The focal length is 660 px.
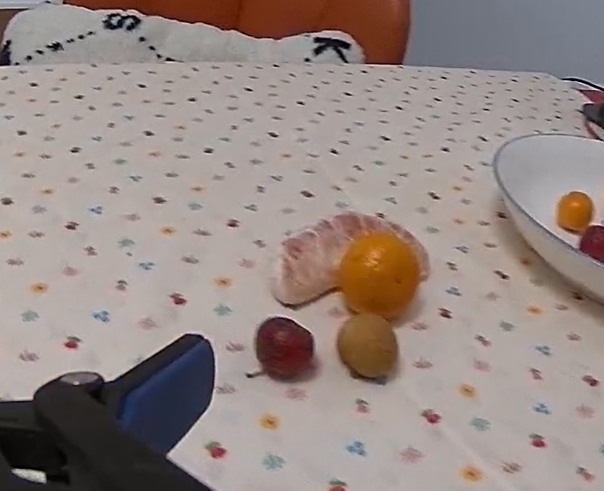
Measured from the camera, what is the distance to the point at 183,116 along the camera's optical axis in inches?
18.24

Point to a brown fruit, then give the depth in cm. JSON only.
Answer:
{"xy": [367, 344], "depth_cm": 26.6}

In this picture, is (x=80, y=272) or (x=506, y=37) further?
(x=506, y=37)

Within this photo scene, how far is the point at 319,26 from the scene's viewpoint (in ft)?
2.786

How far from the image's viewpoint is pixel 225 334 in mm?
283

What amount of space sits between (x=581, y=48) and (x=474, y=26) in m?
0.368

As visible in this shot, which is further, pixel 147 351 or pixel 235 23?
pixel 235 23

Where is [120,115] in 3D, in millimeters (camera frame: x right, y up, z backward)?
(-130, 89, -448)

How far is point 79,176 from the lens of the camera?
1.216 ft

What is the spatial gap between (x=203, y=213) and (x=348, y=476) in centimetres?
17.9

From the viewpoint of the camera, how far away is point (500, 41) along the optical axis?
1.465m

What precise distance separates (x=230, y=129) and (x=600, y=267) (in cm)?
26.6

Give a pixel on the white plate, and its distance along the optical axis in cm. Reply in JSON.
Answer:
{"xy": [535, 162], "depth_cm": 42.3}

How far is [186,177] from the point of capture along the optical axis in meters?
0.391

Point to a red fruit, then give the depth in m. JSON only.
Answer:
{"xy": [285, 347], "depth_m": 0.257}

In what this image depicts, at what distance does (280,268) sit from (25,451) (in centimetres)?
21.4

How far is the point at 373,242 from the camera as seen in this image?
295 mm

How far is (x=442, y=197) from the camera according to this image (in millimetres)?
420

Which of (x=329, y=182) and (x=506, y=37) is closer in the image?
(x=329, y=182)

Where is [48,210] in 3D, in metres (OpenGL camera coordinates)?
(-0.138, 0.016, -0.338)
